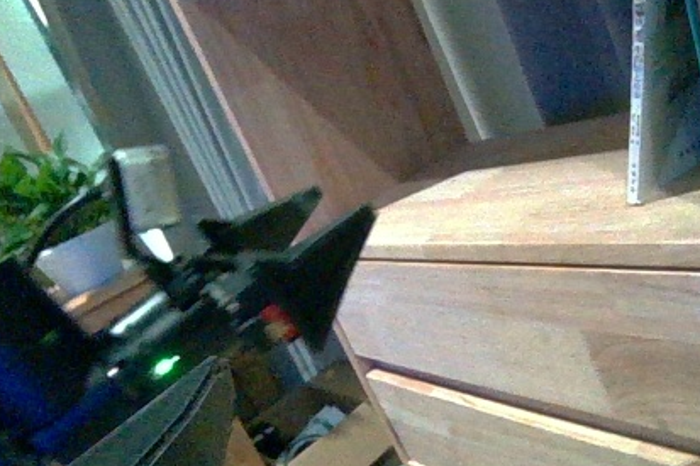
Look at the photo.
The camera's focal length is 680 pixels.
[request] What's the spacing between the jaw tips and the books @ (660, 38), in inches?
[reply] Estimated at 14.1 inches.
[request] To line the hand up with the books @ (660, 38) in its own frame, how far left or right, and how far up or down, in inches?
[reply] Go 4.7 inches right and 1.3 inches down.
